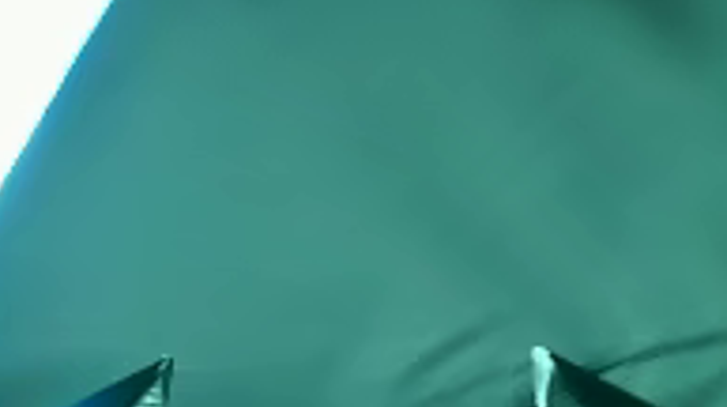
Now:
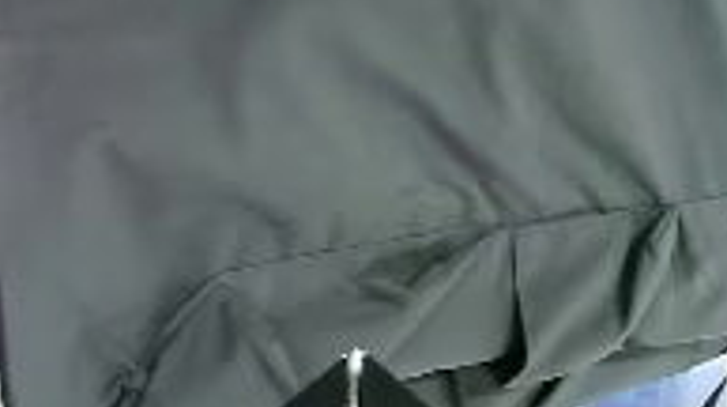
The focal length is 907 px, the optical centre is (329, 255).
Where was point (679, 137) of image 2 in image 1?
out of view
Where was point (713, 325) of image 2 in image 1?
out of view
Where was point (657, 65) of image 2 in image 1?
out of view
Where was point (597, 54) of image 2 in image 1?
out of view
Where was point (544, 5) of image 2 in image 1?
out of view
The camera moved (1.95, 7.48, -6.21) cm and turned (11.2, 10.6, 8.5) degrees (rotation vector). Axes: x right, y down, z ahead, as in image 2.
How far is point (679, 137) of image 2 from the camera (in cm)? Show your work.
Same point in image 1: out of view, so can't triangulate
Depth ≈ 39.4 cm
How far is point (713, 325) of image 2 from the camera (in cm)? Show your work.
Same point in image 1: out of view, so can't triangulate
Depth ≈ 40.6 cm
